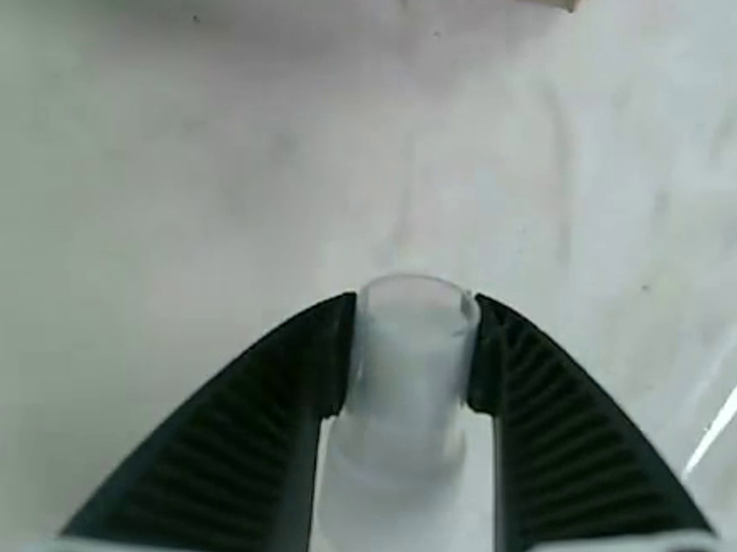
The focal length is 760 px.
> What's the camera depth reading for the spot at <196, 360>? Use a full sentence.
From the viewpoint of this photo, the spot at <196, 360> is 0.221 m away.
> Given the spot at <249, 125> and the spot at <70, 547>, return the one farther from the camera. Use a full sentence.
In this photo, of the spot at <249, 125> and the spot at <70, 547>, the more distant one is the spot at <249, 125>.
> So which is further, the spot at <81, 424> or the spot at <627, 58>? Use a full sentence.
Between the spot at <81, 424> and the spot at <627, 58>, the more distant from the lens is the spot at <81, 424>.
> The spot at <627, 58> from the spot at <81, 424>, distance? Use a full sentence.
The 3D distance between the spot at <627, 58> and the spot at <81, 424> comes to 0.182 m.
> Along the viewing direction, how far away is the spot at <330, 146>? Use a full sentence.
The spot at <330, 146> is at a depth of 0.209 m.
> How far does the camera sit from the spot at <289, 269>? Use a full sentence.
The z-distance from the camera to the spot at <289, 269> is 0.214 m.
